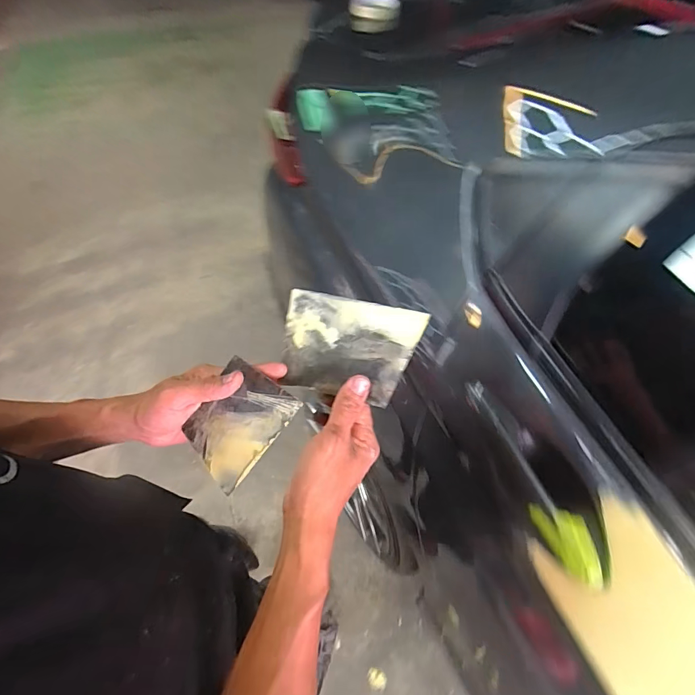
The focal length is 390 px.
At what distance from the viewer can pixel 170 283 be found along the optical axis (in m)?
1.790

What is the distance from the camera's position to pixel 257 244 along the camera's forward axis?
68.84 inches

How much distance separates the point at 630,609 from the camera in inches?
16.22

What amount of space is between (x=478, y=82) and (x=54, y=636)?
81.3cm

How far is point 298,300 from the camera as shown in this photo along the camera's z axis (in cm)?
41.8

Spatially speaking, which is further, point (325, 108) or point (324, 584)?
point (325, 108)

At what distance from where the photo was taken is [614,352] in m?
0.631

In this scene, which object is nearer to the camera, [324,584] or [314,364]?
[324,584]

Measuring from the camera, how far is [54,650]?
193 millimetres

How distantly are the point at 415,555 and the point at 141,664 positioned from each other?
0.803 metres

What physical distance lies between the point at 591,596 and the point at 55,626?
0.497 metres

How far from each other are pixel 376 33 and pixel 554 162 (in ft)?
2.320

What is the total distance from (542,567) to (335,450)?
318mm

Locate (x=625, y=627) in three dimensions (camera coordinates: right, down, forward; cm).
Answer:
(29.7, 29.9, 41.7)

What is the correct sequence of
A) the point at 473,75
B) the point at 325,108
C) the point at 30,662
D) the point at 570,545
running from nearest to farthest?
the point at 30,662
the point at 570,545
the point at 473,75
the point at 325,108

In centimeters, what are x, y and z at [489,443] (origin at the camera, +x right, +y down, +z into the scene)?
(23.0, 15.6, 63.5)

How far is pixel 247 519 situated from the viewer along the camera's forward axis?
128.5 centimetres

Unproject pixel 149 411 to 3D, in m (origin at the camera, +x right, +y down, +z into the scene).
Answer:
(-0.188, 0.061, 0.371)

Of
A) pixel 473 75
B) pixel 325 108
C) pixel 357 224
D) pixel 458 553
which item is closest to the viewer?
pixel 473 75

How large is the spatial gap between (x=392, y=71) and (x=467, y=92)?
0.160 m

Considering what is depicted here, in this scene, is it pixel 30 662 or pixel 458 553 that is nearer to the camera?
pixel 30 662

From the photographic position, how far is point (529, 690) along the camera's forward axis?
95.0 centimetres

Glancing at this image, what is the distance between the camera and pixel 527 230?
47.3cm
